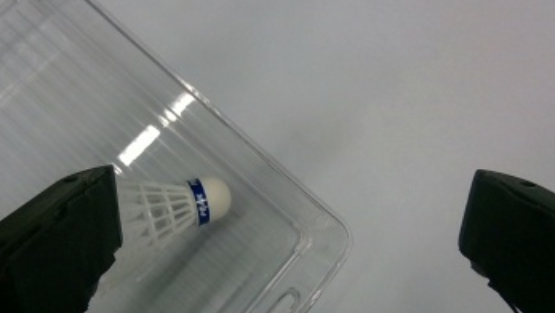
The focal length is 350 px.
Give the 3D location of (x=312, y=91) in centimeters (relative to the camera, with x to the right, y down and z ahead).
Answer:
(2.3, -4.3, 23.4)

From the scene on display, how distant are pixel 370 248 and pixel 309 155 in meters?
0.07

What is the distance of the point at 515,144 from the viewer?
0.25 metres

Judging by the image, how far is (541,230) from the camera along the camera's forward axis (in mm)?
69

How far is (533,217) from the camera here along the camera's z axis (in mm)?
71

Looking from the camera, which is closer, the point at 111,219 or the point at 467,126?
the point at 111,219

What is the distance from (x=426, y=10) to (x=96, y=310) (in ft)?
0.97

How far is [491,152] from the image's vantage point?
0.797ft

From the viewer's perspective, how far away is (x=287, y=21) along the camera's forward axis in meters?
0.24

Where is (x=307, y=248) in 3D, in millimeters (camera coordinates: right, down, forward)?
(18, 57, 214)

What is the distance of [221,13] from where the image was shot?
0.777 ft

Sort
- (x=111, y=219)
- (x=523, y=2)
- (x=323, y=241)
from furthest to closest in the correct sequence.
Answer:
(x=523, y=2) → (x=323, y=241) → (x=111, y=219)

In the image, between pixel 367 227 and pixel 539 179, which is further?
pixel 539 179

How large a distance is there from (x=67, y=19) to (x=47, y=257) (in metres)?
0.22

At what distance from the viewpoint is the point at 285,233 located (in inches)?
8.40

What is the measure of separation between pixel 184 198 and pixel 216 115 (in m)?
0.07

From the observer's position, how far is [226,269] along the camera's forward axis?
20.4 centimetres

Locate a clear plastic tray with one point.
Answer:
(319,216)

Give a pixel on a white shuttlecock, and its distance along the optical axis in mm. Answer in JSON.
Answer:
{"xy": [179, 208], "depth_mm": 176}
